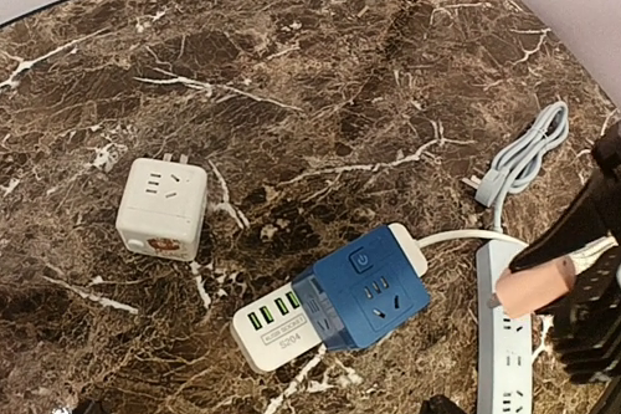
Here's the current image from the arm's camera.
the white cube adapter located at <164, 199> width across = 5.9 cm
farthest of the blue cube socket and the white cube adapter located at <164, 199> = the white cube adapter
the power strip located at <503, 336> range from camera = 30.4 cm
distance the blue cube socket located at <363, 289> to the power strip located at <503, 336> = 16.6 cm
